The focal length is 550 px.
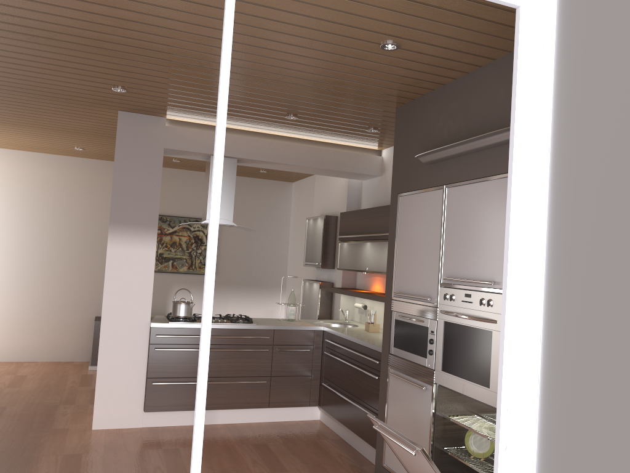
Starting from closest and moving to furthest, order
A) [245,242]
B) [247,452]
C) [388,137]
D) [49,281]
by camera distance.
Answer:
[247,452] → [388,137] → [49,281] → [245,242]

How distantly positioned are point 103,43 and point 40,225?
467cm

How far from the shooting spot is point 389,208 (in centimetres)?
468

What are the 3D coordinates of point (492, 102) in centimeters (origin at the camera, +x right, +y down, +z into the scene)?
(99, -74, 303)

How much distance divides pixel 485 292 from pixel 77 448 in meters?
3.23

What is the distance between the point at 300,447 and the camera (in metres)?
4.45

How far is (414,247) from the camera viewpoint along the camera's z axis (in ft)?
12.2

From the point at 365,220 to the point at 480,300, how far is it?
7.32ft

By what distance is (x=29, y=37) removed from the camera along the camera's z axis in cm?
316

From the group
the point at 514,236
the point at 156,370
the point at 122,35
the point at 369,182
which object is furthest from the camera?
the point at 369,182

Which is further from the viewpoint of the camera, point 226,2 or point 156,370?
point 156,370

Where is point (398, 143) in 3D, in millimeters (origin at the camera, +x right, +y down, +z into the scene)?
(614, -682, 4018)

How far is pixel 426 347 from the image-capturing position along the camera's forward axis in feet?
11.4

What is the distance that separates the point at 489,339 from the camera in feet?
9.52

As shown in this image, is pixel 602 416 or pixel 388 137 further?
pixel 388 137

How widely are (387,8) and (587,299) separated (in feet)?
5.03

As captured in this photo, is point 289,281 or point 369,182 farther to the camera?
point 289,281

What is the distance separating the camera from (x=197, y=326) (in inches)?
189

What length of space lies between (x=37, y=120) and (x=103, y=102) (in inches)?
48.6

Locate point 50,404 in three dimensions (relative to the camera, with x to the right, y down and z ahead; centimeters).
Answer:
(-251, 160, 519)

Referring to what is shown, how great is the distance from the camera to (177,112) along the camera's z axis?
4.61 meters

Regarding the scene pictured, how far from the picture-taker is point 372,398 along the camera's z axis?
4176 mm

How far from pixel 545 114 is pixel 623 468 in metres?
1.33
